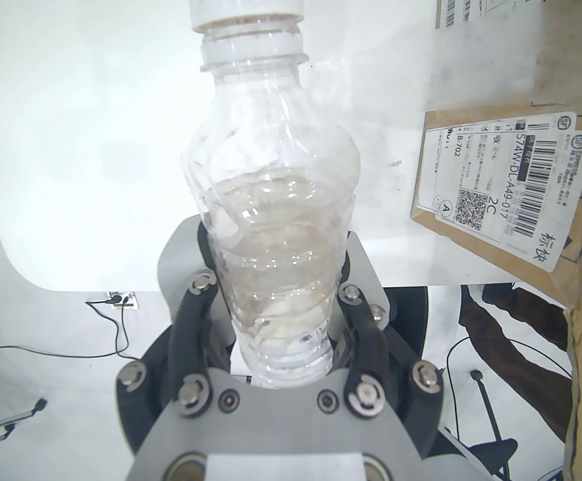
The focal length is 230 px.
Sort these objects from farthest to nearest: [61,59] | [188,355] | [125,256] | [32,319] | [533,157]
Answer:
[32,319] > [125,256] > [61,59] > [533,157] > [188,355]

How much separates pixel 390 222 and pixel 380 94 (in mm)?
129

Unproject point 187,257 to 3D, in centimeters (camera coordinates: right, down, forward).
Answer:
(-4.3, 0.7, 9.6)

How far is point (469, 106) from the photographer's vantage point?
0.566 ft

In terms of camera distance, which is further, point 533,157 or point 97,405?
point 97,405

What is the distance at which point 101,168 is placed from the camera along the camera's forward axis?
0.21 m

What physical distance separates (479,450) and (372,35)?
63.47 inches

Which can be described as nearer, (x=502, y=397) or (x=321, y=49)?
(x=321, y=49)

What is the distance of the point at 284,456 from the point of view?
49mm

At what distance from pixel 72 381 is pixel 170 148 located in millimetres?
1547

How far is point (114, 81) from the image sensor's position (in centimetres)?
18.3

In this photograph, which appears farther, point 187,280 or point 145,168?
point 145,168

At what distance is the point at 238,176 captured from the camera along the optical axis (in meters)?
0.07

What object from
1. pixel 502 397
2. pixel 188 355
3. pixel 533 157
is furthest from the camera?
pixel 502 397

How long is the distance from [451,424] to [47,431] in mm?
2540

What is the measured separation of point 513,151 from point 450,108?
76 millimetres

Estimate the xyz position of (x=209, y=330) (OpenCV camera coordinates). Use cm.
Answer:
(-2.9, 3.2, 8.0)

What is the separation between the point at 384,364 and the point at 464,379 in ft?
5.95

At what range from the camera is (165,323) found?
996 millimetres

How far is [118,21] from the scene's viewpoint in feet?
0.54

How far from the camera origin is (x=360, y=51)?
19.4 centimetres

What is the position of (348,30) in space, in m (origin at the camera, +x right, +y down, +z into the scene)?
(0.049, -0.178, 0.187)

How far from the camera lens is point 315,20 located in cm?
18.2
